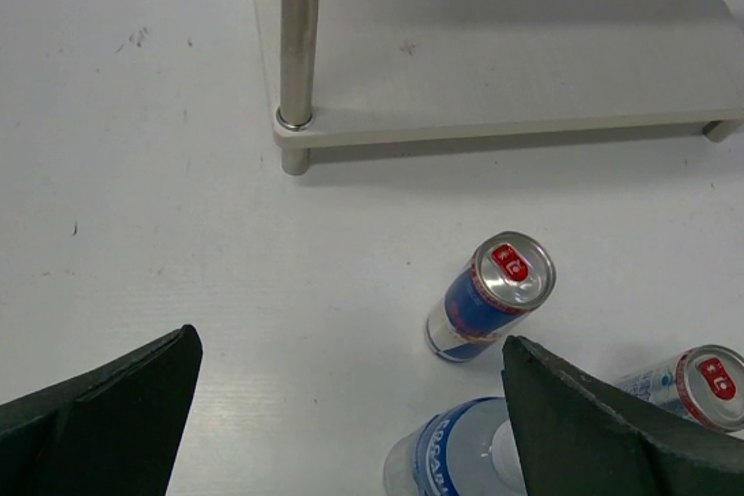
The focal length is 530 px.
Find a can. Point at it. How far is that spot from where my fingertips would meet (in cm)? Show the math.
Where the fingertips would meet: at (349, 345), depth ≈ 14.9 cm
Can: at (506, 279), depth ≈ 32.2 cm
Forward = object depth − fingertip depth = 32.2 − 14.9 = 17.3 cm
Right of the fingertips ≈ 8.8 cm
Down from the fingertips ≈ -1.9 cm
Straight-line distance = √(forward² + right² + down²) = √(17.3² + 8.8² + (-1.9)²) = 19.5 cm
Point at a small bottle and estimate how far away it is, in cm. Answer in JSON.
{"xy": [452, 474], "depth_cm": 24.4}
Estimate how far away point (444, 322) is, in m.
0.390
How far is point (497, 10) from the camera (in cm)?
51.3
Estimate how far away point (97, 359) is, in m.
0.398
